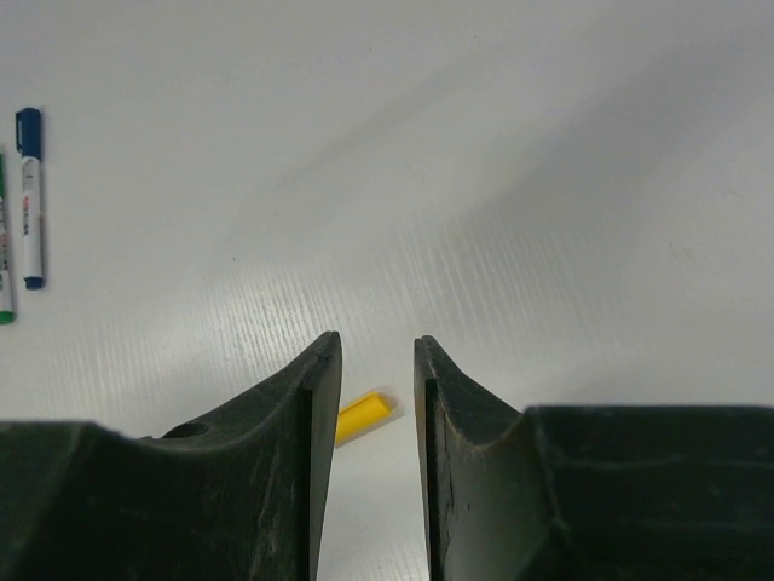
quick one: does the blue cap at column 28, row 118 move right or left to get to the yellow cap at column 371, row 408?
right
Straight-line from the fingertips, is the green-capped pen at column 6, row 299 further than 70 cm away? Reply YES or NO.
NO
In comparison to the blue cap at column 28, row 118, how is the yellow cap at column 371, row 408 placed relative to the camera: farther or closer?
closer
Relative to where the green-capped pen at column 6, row 299 is in the frame, is the blue cap at column 28, row 118 up or down?
up
Which vertical direction in the frame gets the yellow cap at column 371, row 408 over to the blue cap at column 28, row 118?
up
